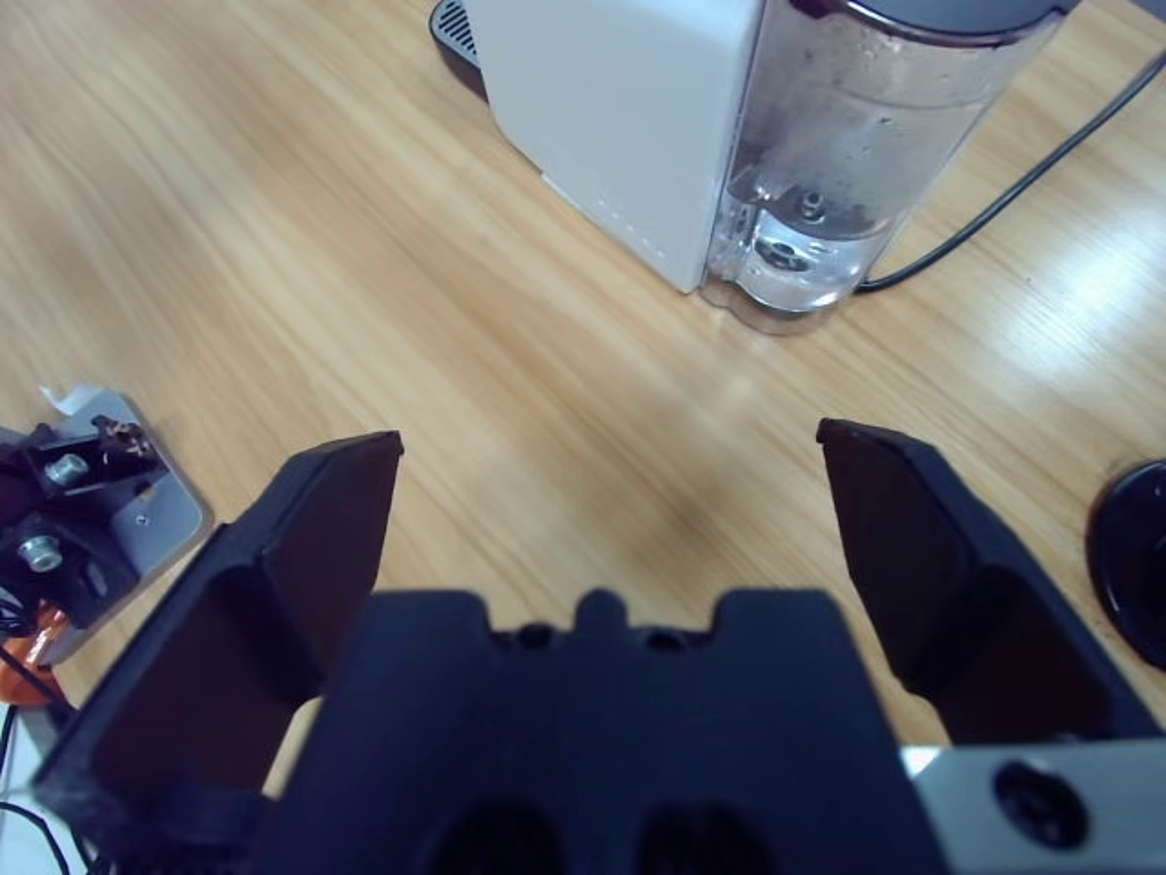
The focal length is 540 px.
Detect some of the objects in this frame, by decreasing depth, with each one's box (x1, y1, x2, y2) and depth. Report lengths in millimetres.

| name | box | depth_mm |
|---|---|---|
| black round object | [1086, 459, 1166, 671] | 256 |
| white coffee machine | [435, 0, 1077, 326] | 208 |

